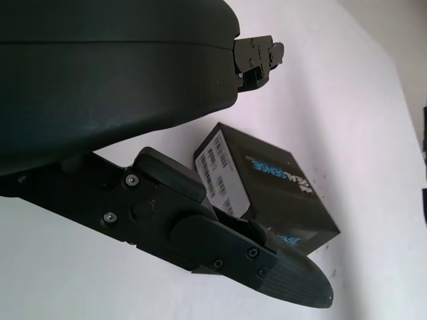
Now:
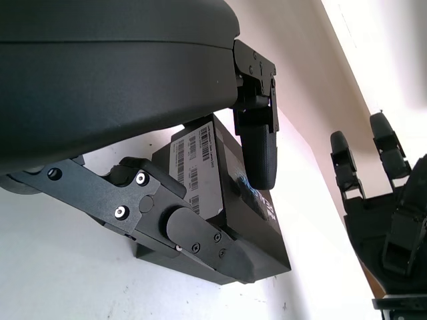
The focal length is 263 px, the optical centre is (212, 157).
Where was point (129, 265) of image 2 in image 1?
[183, 278]
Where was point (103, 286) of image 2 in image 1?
[164, 299]
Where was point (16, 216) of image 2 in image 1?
[96, 263]
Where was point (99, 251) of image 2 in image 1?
[158, 272]
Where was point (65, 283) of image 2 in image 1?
[136, 303]
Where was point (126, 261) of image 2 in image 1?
[180, 275]
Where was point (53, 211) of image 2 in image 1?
[121, 250]
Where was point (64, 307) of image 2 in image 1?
out of view
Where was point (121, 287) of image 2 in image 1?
[177, 297]
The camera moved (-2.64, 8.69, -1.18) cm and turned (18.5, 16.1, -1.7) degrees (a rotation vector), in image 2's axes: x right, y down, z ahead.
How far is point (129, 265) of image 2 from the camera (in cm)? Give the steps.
Same point in image 1: (183, 278)
Lens distortion: small
Corrected for the turn = (183, 278) rotated by (-18.5, -16.1, 1.7) degrees = (77, 421)
Disparity in y = 421 − 265 = 156 px
Pixels from centre = 421 − 157 = 264 px
Depth = (focal length × move down − pixels from centre × move ahead) ÷ disparity = (263 × 8.69 − 264 × (-1.18)) ÷ 156 = (2285.47 − (-311.52)) ÷ 156 = 2596.99 ÷ 156 = 16.6 cm
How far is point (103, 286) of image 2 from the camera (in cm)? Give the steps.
Same point in image 1: (164, 299)
Lens distortion: small
Corrected for the turn = (164, 299) rotated by (-18.5, -16.1, 1.7) degrees = (43, 465)
Disparity in y = 465 − 286 = 179 px
Pixels from centre = 465 − 157 = 308 px
Depth = (focal length × move down − pixels from centre × move ahead) ÷ disparity = (263 × 8.69 − 308 × (-1.18)) ÷ 179 = (2285.47 − (-363.44)) ÷ 179 = 2648.91 ÷ 179 = 14.8 cm
